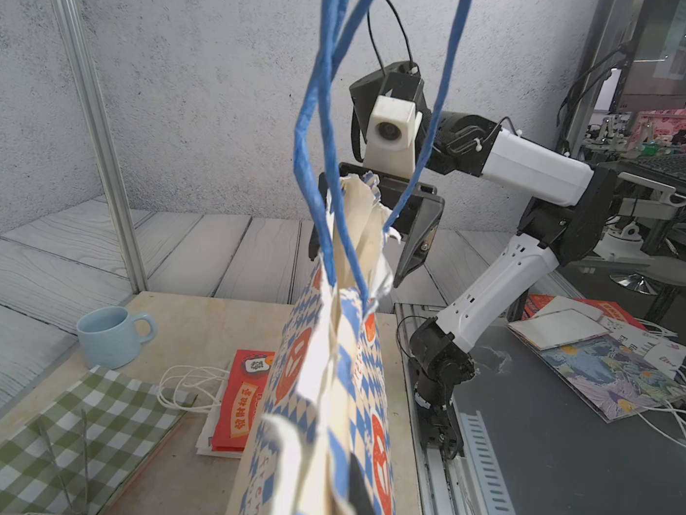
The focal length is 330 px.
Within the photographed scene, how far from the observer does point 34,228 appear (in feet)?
1.955

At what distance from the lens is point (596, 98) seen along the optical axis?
0.642 metres

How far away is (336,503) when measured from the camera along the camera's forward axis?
0.061 m

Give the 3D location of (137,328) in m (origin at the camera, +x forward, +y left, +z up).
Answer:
(0.693, 0.456, -0.149)

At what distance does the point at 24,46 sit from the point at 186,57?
0.270 metres

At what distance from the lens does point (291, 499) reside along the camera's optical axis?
57 mm

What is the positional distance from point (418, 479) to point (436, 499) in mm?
33

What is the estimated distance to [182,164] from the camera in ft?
2.520

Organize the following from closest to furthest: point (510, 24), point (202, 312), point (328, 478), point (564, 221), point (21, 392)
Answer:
point (328, 478), point (564, 221), point (21, 392), point (510, 24), point (202, 312)

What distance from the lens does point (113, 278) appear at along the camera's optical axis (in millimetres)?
763

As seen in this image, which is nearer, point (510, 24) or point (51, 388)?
point (51, 388)

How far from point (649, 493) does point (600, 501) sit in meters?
0.086

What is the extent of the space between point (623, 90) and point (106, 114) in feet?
3.112

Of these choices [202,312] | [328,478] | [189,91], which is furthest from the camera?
[202,312]

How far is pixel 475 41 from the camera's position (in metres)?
0.646

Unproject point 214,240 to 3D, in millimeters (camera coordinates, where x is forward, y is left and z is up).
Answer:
(827, 333, 37)

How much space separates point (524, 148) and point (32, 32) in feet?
2.774

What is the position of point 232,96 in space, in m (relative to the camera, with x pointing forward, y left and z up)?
(0.704, 0.239, 0.318)

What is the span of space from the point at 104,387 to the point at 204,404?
17.7 centimetres

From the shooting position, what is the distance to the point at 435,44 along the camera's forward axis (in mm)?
650

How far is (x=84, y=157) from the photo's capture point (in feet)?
2.315

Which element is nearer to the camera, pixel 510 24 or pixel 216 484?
pixel 216 484

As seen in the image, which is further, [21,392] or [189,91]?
[189,91]
